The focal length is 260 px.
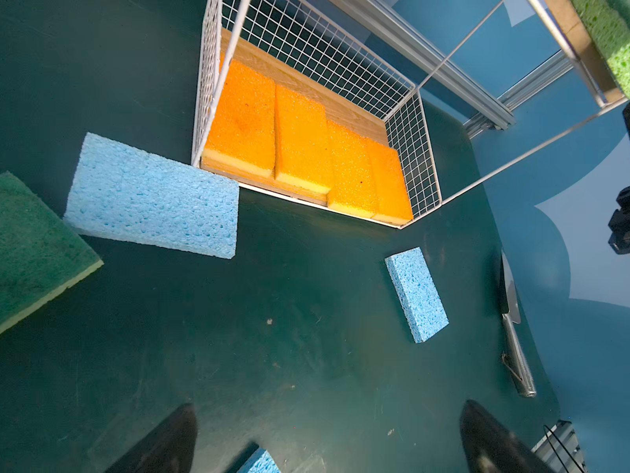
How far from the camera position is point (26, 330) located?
0.574 ft

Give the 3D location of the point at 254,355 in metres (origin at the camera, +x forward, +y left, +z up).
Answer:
(0.238, 0.054, -0.101)

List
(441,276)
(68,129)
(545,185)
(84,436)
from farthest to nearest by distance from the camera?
(545,185) > (441,276) > (68,129) > (84,436)

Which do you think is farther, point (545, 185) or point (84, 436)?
point (545, 185)

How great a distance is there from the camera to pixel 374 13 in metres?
0.41

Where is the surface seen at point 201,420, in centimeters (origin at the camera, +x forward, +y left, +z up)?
(20.2, 8.7, -13.2)

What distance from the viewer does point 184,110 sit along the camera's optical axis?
0.28 metres

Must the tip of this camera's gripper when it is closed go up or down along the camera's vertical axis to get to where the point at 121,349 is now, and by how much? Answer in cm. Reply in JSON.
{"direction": "down", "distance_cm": 2.0}

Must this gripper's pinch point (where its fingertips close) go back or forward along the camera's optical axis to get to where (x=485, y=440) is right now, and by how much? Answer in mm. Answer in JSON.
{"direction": "back", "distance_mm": 21}

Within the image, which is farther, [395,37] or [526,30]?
[526,30]

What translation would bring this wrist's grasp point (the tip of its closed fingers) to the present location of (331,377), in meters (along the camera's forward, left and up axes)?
(0.178, -0.012, -0.082)

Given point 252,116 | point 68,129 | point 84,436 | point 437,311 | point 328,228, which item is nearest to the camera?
point 84,436

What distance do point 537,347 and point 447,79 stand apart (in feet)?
1.92

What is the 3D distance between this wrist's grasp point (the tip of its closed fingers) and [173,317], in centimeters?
17.1

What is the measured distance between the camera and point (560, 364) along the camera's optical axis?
21.13 inches

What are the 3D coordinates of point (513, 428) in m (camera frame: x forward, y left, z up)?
(0.411, -0.334, -0.302)

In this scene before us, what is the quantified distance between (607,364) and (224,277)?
2.422 ft

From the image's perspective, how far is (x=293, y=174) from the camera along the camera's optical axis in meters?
0.28

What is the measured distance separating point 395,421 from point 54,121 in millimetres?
415

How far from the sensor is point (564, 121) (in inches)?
22.17

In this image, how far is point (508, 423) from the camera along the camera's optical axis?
409mm

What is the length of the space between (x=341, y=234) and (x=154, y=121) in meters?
0.22

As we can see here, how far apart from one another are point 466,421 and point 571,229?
0.69 metres

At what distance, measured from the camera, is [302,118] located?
0.32m

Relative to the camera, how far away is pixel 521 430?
0.42 metres

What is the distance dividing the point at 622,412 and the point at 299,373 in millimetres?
677
